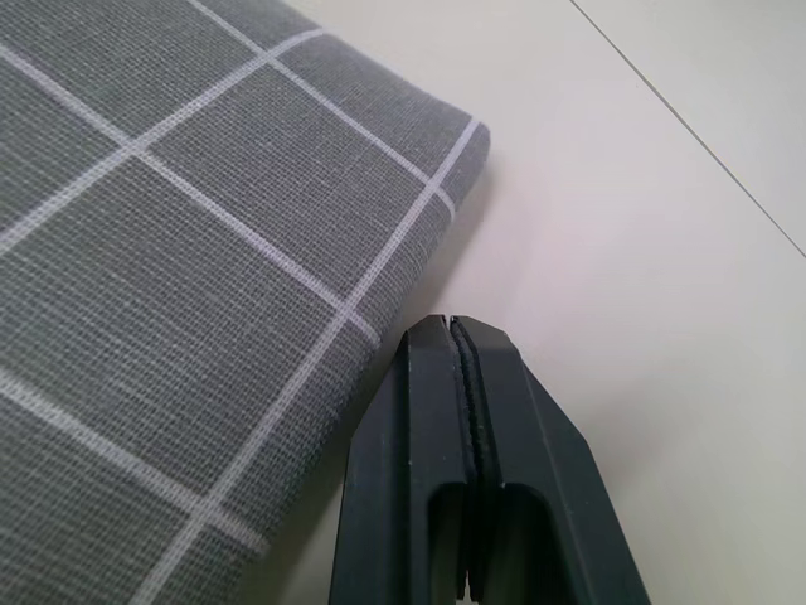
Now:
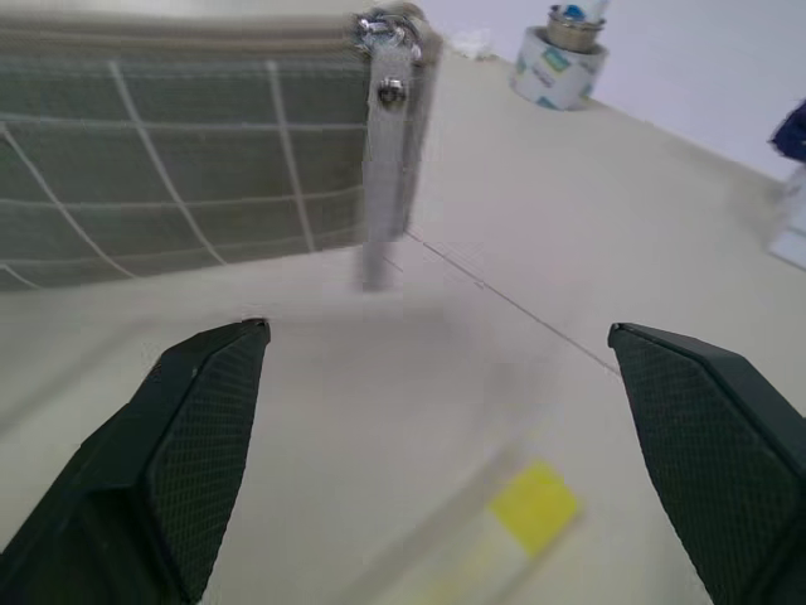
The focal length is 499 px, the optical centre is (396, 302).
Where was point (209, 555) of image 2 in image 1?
on the gripper
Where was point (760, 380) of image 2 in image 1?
on the gripper
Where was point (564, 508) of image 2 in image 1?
out of view
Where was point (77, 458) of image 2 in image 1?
on the gripper
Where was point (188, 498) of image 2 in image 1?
on the gripper
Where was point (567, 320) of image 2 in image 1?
out of view
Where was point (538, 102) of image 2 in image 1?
out of view
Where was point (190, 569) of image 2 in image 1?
on the gripper
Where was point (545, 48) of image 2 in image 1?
out of view
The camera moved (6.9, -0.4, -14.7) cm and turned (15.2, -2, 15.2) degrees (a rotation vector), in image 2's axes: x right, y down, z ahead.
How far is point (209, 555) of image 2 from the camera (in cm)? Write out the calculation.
In image 1: it moves with the camera, so can't triangulate
Depth by eye ≈ 7.1 cm
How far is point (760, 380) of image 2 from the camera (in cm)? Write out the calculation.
In image 1: it moves with the camera, so can't triangulate
Depth by eye ≈ 7.0 cm
